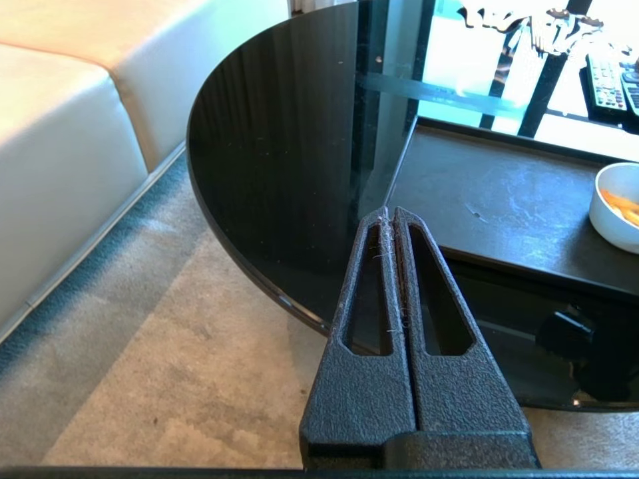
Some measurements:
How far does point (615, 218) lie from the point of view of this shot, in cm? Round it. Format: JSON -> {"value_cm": 44}
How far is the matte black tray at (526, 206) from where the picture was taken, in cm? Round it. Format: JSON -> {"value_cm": 52}
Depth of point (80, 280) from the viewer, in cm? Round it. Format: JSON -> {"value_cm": 103}
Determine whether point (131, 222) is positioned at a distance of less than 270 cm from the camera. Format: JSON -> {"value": true}
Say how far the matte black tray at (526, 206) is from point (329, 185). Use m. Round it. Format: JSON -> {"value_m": 0.24}
